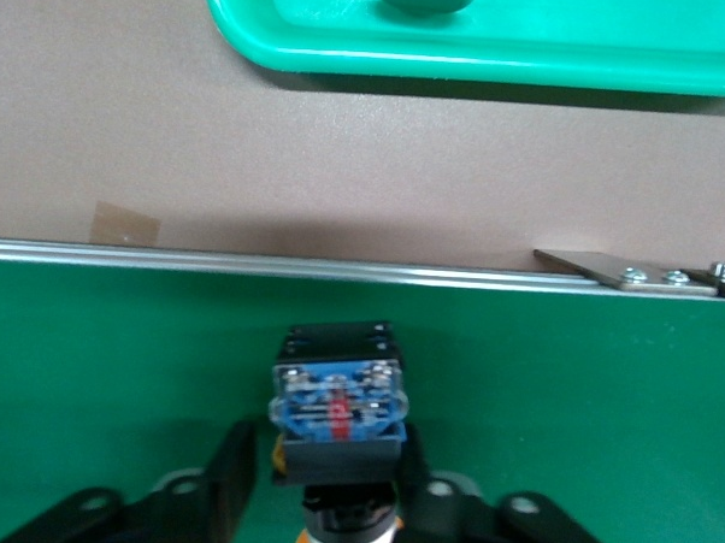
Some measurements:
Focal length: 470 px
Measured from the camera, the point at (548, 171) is 8 inches away.
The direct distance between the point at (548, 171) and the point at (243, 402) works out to 6 inches.
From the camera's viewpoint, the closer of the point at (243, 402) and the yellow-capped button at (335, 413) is the yellow-capped button at (335, 413).
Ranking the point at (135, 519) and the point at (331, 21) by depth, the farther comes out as the point at (331, 21).
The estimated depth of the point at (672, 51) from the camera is 8 inches.
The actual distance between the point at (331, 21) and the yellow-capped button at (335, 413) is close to 6 inches.
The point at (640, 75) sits 7 inches from the camera.
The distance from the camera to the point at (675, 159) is 8 inches.
